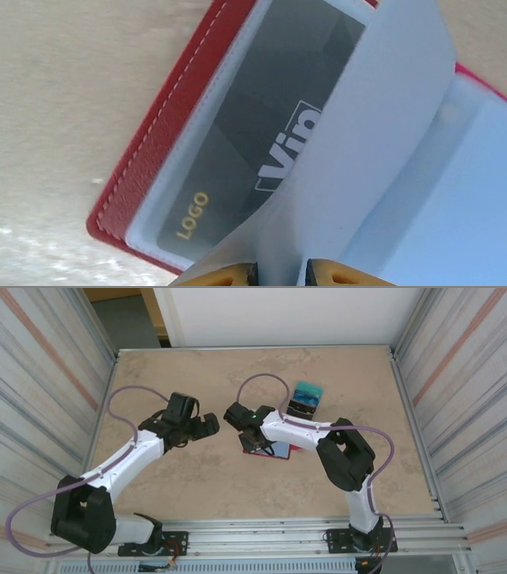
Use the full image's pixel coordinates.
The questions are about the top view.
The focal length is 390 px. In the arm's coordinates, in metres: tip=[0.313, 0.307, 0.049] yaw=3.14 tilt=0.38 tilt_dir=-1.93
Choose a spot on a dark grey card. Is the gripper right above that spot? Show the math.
Dark grey card: at (253, 102)
Going straight down, the gripper lands at: (283, 276)
Error right in the image ≈ -0.005 m
Error up in the image ≈ 0.042 m
Image right, in the arm's axes = (cos(yaw), sin(yaw)) = (cos(3.14), sin(3.14)) = (-1.000, 0.002)
Image up, in the arm's axes = (-sin(yaw), cos(yaw)) = (-0.002, -1.000)
Move = error right × image right + error up × image up = -0.005 × (-1.000, 0.002) + 0.042 × (-0.002, -1.000) = (0.005, -0.042) m
New position = tip + move = (0.313, 0.307) + (0.005, -0.042) = (0.318, 0.265) m
Length of the move = √(0.005² + (-0.042)²) = 0.042 m
Lined up (within 0.02 m)? 0.042 ≥ 0.02, so no
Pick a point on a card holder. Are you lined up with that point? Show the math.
Card holder: at (151, 153)
Going straight down, the gripper lands at: (283, 276)
Error right in the image ≈ -0.036 m
Error up in the image ≈ 0.027 m
Image right, in the arm's axes = (cos(yaw), sin(yaw)) = (cos(3.14), sin(3.14)) = (-1.000, 0.002)
Image up, in the arm's axes = (-sin(yaw), cos(yaw)) = (-0.002, -1.000)
Move = error right × image right + error up × image up = -0.036 × (-1.000, 0.002) + 0.027 × (-0.002, -1.000) = (0.036, -0.027) m
New position = tip + move = (0.313, 0.307) + (0.036, -0.027) = (0.349, 0.280) m
Length of the move = √(0.036² + (-0.027)²) = 0.045 m
Lined up (within 0.02 m)? 0.045 ≥ 0.02, so no
